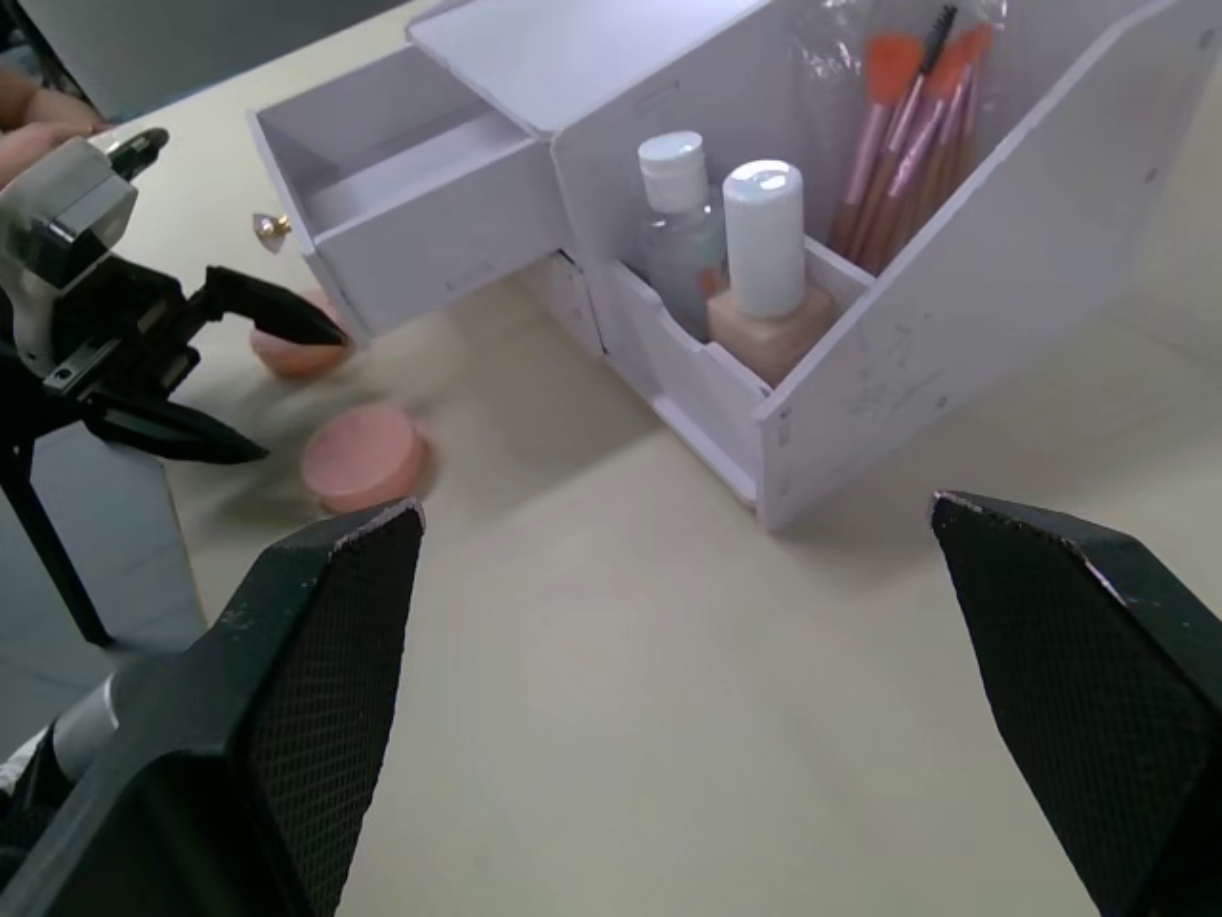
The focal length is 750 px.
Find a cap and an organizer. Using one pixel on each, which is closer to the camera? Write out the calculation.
Cap: at (766, 239), depth ≈ 22.8 cm
Organizer: at (443, 201), depth ≈ 27.6 cm
Compare the depths: 22.8 < 27.6
Closer to the camera: cap
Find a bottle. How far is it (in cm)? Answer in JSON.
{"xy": [684, 230], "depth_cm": 26.7}
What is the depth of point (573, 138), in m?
0.27
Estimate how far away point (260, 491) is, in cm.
34.9
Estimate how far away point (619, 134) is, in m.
0.28
